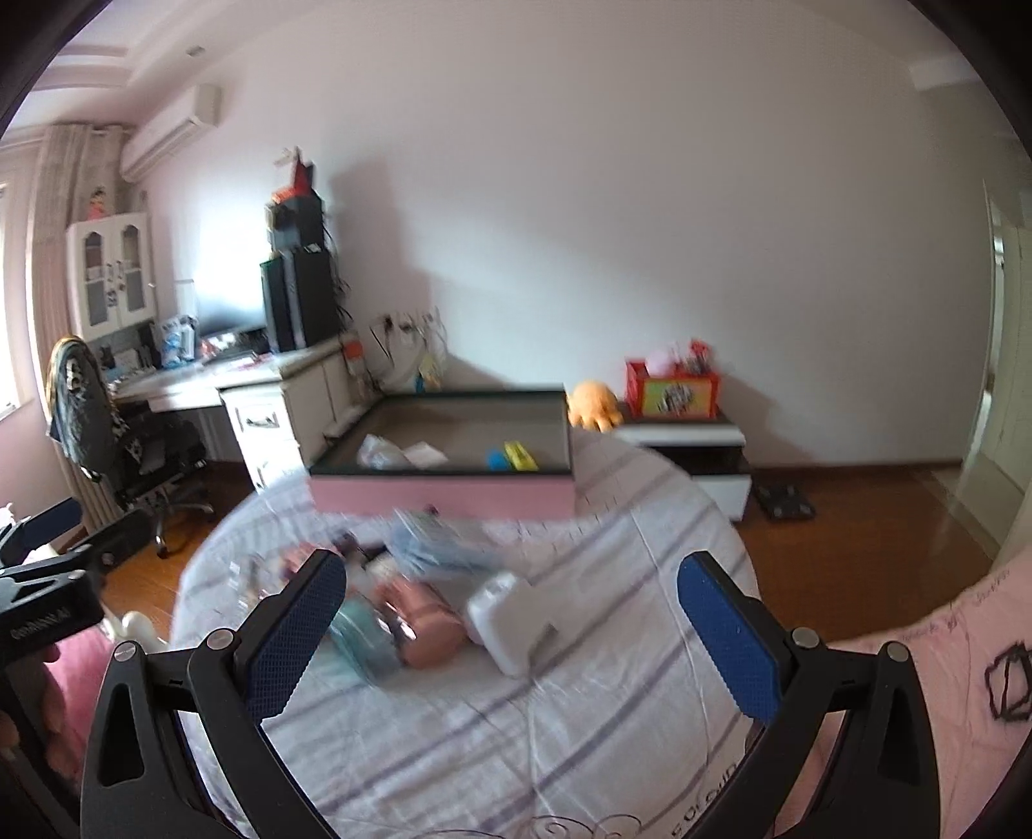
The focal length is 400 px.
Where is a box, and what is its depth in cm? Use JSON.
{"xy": [464, 423], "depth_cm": 59.8}
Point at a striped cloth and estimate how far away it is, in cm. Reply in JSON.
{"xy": [625, 729], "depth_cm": 18.2}
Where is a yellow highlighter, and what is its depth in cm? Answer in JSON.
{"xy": [517, 455], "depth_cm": 46.9}
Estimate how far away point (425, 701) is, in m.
0.209
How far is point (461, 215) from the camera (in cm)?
133.7
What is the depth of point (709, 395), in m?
1.316
